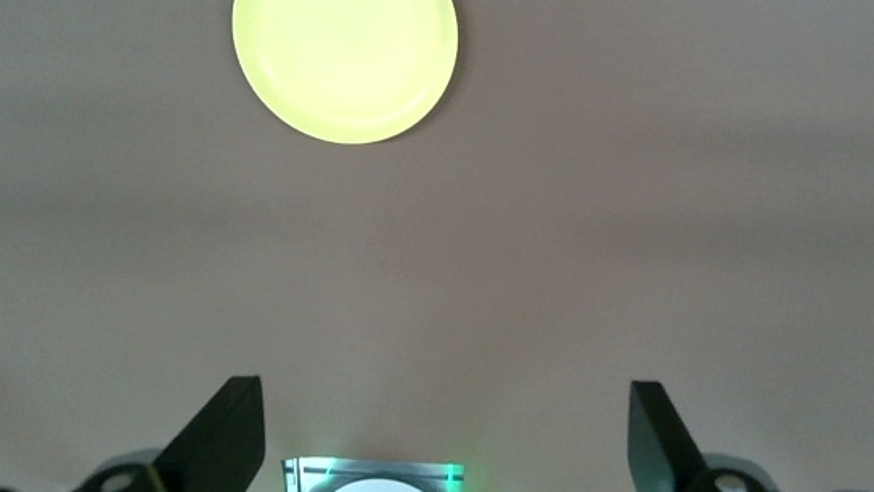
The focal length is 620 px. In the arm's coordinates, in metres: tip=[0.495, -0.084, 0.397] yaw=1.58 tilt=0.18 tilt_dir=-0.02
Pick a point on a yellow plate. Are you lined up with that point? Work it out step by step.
Yellow plate: at (346, 23)
Spot straight below the gripper: (479, 103)
Offset right in the picture ≈ -0.111 m
Offset up in the picture ≈ 0.071 m
Picture right, in the arm's axes = (cos(yaw), sin(yaw)) = (cos(1.58), sin(1.58)) = (-0.009, 1.000)
Picture up, in the arm's axes = (-sin(yaw), cos(yaw)) = (-1.000, -0.009)
Move = offset right × picture right + offset up × picture up = -0.111 × (-0.009, 1.000) + 0.071 × (-1.000, -0.009) = (-0.070, -0.112) m
Target = tip + move = (0.495, -0.084) + (-0.070, -0.112) = (0.425, -0.196) m
Distance to move = √((-0.070)² + (-0.112)²) = 0.132 m
Lined up (within 0.02 m)? 0.132 ≥ 0.02, so no
